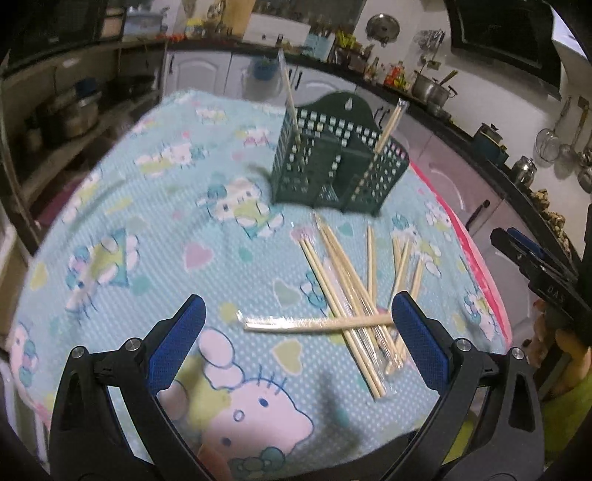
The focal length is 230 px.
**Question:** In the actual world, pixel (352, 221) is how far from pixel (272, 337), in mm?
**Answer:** 209

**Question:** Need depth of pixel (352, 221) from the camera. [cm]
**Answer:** 32.7

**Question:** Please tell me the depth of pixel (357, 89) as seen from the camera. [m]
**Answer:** 1.226

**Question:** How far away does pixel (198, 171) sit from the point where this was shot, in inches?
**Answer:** 12.1

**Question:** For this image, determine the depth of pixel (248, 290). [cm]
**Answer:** 20.6

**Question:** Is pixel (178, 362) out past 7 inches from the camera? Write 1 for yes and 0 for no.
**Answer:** 0

